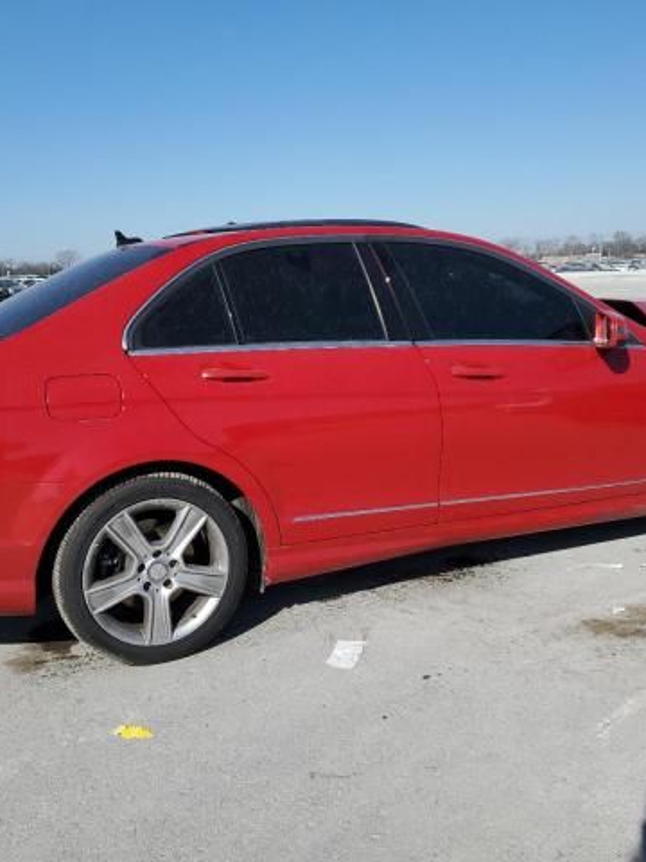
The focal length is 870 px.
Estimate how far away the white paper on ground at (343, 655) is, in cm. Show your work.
Edges: (327, 664), (365, 641)
Actual size ≈ 17.8 cm
Apparent size = √((365 − 327)² + (664 − 641)²) = 44 px
Distance from the camera = focal length × actual size ÷ apparent size = 870 × 17.8 ÷ 44 = 352.0 cm
